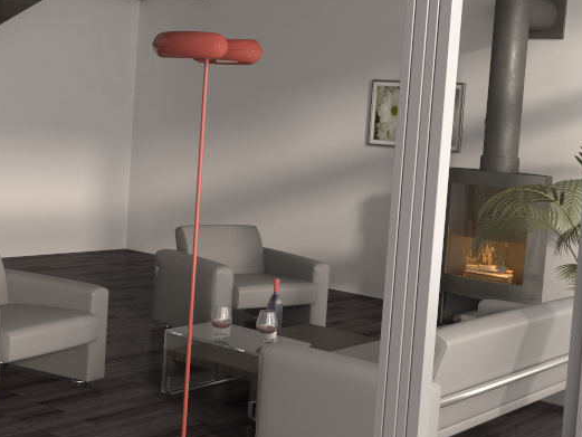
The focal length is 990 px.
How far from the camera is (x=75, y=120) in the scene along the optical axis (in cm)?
1015

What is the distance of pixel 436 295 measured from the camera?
281 centimetres

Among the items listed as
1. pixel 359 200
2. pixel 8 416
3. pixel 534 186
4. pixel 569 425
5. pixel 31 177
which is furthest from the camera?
pixel 31 177

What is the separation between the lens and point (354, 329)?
24.2 ft

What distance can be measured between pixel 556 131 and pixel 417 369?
5.26 meters

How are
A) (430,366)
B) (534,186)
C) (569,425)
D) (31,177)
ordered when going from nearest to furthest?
(430,366) < (569,425) < (534,186) < (31,177)

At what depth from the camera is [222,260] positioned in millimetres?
7106

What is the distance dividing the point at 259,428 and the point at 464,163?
4.42 metres

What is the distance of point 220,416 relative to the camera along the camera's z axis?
5011 millimetres

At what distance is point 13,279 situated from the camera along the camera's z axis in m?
5.59

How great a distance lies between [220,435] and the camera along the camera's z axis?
15.5 ft

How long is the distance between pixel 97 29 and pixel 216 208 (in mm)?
2230

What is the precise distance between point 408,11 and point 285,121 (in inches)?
261

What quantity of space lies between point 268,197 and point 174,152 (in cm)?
136

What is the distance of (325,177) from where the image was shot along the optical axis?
9.11 m

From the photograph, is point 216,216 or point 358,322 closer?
point 358,322

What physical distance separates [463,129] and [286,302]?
249 centimetres

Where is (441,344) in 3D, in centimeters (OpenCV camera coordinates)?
(59, 50, 388)

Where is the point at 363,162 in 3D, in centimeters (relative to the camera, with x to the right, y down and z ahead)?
(65, -50, 884)

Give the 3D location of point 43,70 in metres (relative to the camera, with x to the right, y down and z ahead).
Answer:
(-2.43, -1.45, 9.77)

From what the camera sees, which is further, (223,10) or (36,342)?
(223,10)

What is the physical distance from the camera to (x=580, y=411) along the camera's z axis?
412 cm
